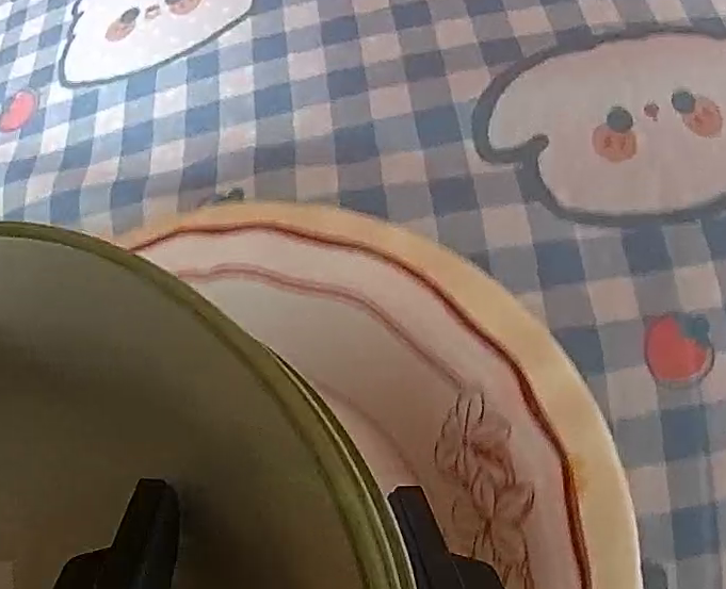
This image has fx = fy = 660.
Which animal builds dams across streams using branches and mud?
The beaver
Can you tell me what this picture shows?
A gripper's two black fingers straddle the edge of a green dish that overlaps a cream-rimmed plate with a raised flower design, on a blue and white checked cloth printed with cartoon faces and red fruit.
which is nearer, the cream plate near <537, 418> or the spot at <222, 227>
The cream plate near <537, 418>.
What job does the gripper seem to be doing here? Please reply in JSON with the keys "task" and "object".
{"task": "grasping or placing a dish by its rim", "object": "green dish"}
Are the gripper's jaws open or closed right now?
They're open
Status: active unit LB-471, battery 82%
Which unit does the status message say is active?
LB-471
